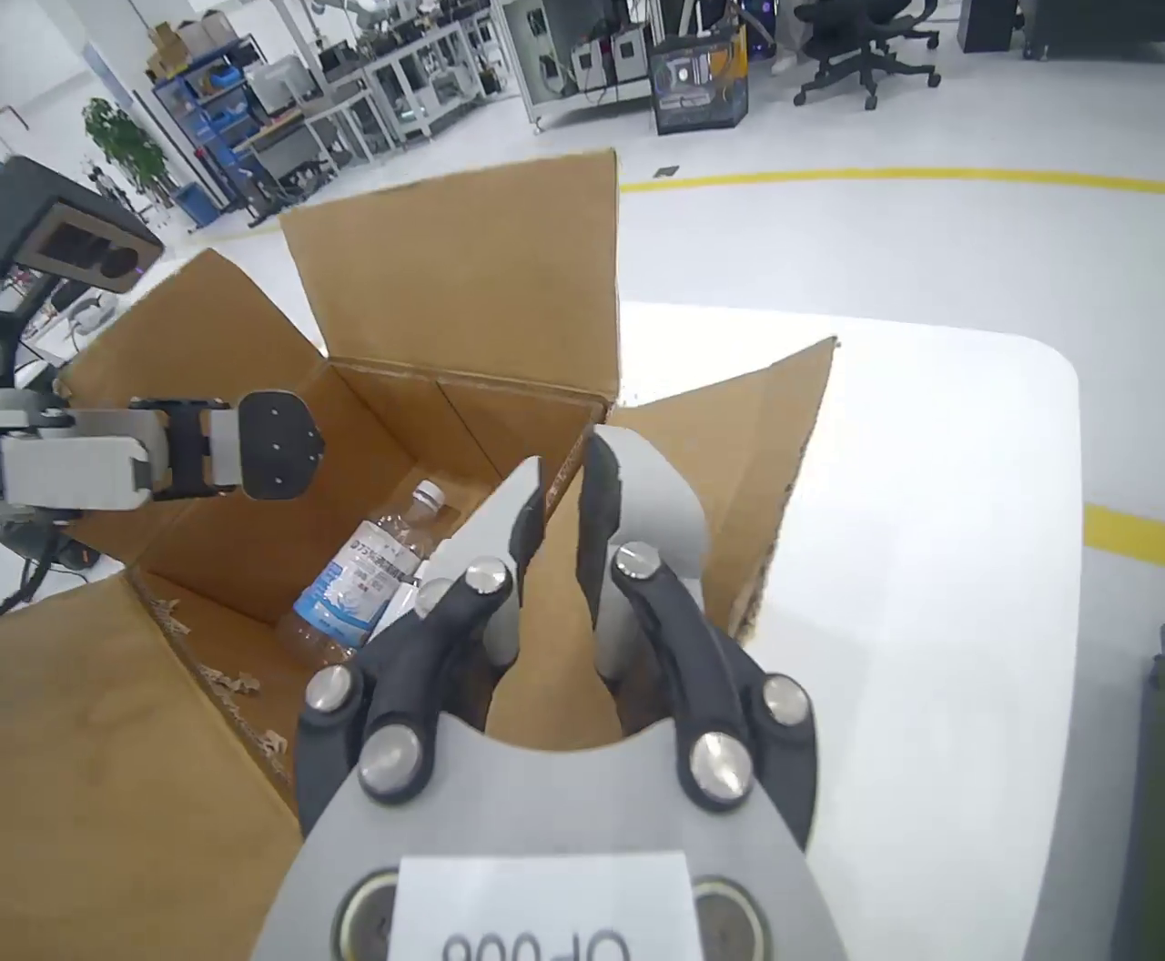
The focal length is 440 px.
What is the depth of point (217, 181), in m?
4.65
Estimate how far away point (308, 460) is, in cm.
23.5
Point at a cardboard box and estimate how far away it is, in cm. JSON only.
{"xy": [471, 331], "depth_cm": 28.2}
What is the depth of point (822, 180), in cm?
163.7
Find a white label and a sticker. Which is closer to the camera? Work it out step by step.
White label: at (596, 905), depth ~ 4.6 cm
Sticker: at (349, 595), depth ~ 35.2 cm
Compare the depths: 4.6 < 35.2
Answer: white label
